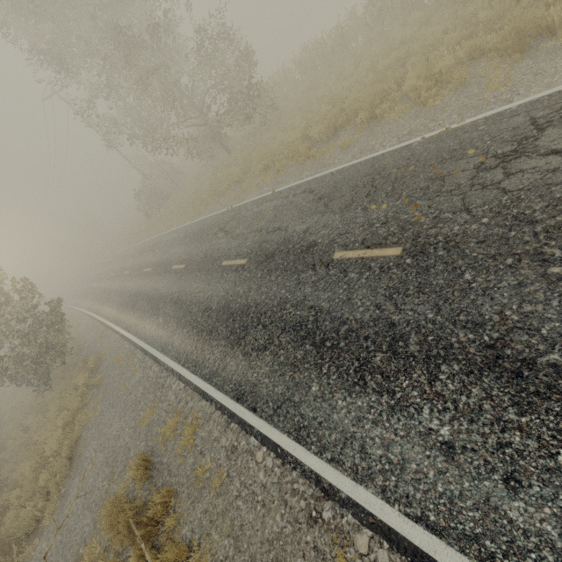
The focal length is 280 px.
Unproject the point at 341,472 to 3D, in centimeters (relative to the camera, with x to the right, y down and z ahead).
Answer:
(78, 248, 363)

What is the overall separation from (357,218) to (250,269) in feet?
11.2

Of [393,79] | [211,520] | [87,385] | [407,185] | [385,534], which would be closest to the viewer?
[385,534]

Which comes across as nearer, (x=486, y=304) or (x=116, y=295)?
(x=486, y=304)

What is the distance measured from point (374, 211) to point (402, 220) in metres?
0.87

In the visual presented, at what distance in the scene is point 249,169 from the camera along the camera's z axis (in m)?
16.4

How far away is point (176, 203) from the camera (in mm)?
23703

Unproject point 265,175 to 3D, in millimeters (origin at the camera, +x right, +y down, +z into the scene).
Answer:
(-746, -5139, 13648)

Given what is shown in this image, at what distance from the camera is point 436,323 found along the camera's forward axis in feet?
12.6

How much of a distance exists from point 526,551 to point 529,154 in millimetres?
5140

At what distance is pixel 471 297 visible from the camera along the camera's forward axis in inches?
147

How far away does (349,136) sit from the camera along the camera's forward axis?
9469 mm

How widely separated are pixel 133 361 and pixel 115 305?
7.97 metres

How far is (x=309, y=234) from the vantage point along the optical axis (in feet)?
23.9

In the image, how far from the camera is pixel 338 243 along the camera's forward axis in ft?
20.5

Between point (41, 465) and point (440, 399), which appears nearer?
point (440, 399)

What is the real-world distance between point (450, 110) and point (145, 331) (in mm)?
12257

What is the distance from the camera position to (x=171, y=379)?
26.3ft

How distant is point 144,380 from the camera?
30.1ft

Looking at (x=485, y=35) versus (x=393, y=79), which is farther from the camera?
(x=393, y=79)

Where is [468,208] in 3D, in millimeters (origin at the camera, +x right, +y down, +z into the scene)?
(3057, -1181, 4582)

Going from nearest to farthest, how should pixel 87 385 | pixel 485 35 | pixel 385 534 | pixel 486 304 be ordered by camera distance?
pixel 385 534
pixel 486 304
pixel 485 35
pixel 87 385
